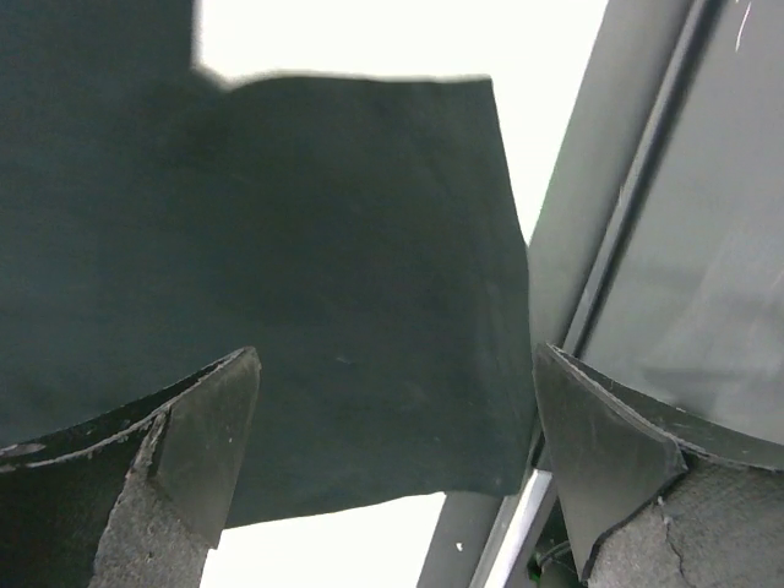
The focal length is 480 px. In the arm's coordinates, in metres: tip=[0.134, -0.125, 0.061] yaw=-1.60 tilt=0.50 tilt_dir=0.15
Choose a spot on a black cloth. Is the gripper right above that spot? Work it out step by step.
Black cloth: pixel (322, 223)
Spot straight below the gripper: (406, 292)
Gap right in the picture ≈ -0.033 m
Gap up in the picture ≈ 0.029 m
Picture right, in the arm's axes = (cos(yaw), sin(yaw)) = (cos(-1.60), sin(-1.60)) = (-0.029, -1.000)
Picture up, in the arm's axes = (-sin(yaw), cos(yaw)) = (1.000, -0.029)
Move = gap right × picture right + gap up × picture up = -0.033 × (-0.029, -1.000) + 0.029 × (1.000, -0.029) = (0.030, 0.032) m
Target = tip + move = (0.134, -0.125) + (0.030, 0.032) = (0.164, -0.093) m
Distance to move = √(0.030² + 0.032²) = 0.044 m
Lined up (within 0.02 m)? 0.044 ≥ 0.02, so no
